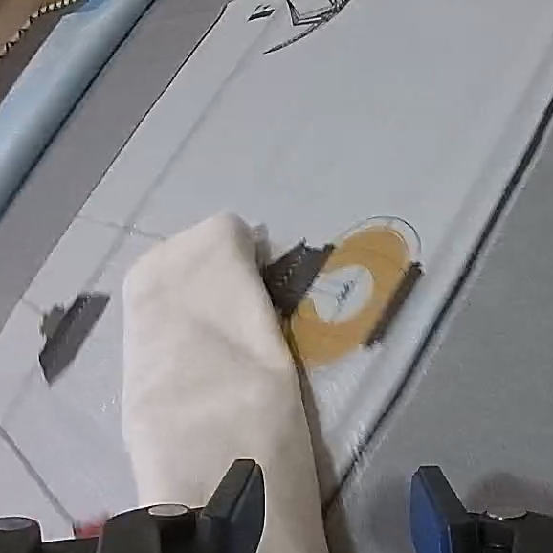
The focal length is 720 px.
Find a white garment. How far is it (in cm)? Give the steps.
Location: (212, 389)
Edges: (134, 476), (310, 439)
Apparent span = √((310 - 134)² + (476 - 439)²) = 180 px
Real span ≈ 5.3 cm
Depth = focal length × real span / apparent span = 720 × 5.3 / 180 = 21.2 cm
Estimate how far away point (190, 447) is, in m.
0.20
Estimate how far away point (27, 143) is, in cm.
62.4
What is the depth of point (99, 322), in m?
0.35
